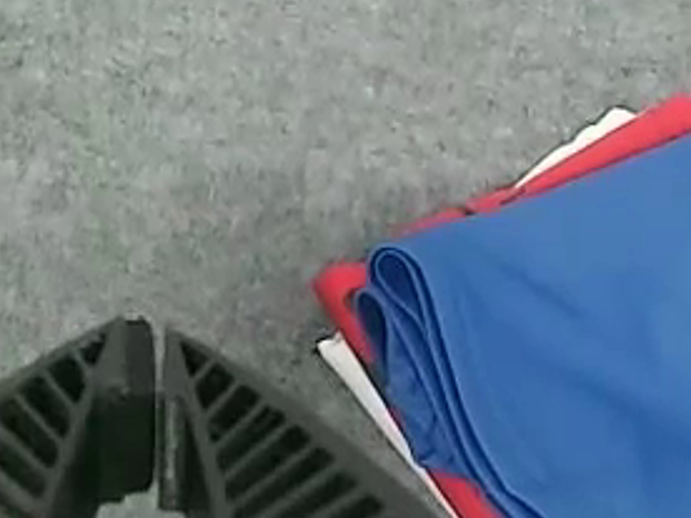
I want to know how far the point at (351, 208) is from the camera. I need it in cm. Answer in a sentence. I'd say 40 cm.
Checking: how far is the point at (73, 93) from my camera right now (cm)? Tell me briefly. Close to 38 cm.
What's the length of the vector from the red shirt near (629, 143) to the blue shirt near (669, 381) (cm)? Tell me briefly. Roughly 9 cm in a straight line.
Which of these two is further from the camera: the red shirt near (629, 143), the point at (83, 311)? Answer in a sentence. I'd go with the red shirt near (629, 143).
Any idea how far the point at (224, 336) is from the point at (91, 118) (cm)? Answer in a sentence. It comes to 9 cm.
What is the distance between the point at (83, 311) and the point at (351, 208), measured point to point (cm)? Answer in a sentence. It comes to 11 cm.
